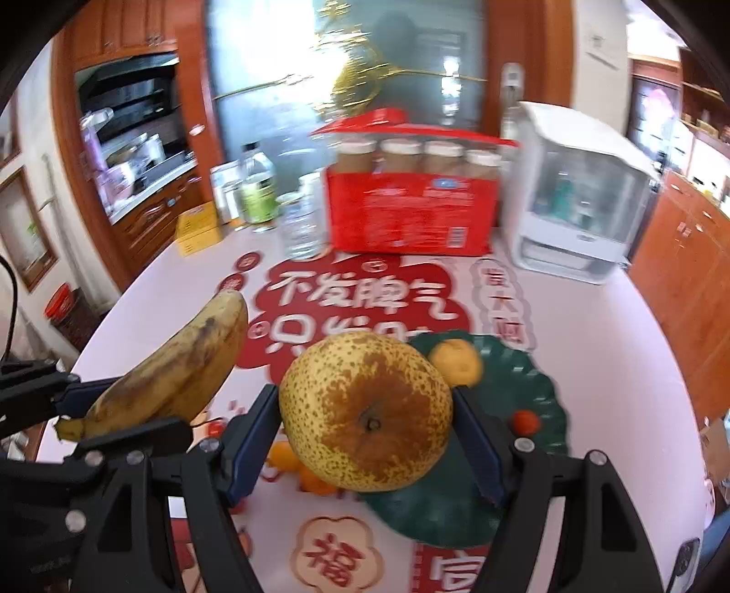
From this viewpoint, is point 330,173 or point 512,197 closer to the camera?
point 330,173

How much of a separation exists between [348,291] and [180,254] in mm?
427

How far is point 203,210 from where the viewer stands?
1.885 feet

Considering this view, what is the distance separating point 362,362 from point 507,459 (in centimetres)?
5.4

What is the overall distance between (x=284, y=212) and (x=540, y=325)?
1.664 ft

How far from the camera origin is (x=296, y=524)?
19.8 centimetres

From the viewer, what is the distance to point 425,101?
0.427 m

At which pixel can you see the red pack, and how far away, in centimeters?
(410,211), 40.9 centimeters

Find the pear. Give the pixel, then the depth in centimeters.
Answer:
(365, 410), 8.2 centimeters

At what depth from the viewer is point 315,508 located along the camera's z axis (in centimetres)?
21.0

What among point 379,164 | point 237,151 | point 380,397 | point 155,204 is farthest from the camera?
point 155,204

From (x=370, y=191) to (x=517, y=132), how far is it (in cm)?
28.8

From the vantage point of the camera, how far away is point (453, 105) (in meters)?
0.421

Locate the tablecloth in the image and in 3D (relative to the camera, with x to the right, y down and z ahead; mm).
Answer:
(592,346), at (348, 50, 321)

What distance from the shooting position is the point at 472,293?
40.5cm

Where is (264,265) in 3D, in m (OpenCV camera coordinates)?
(-0.182, -0.087, 0.473)

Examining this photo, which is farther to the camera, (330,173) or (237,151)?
(237,151)

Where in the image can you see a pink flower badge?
(335,554)

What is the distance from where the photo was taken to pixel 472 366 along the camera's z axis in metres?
0.262

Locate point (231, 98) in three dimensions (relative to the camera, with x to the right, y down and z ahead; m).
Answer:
(-0.313, -0.499, 0.445)

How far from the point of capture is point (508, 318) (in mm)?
369
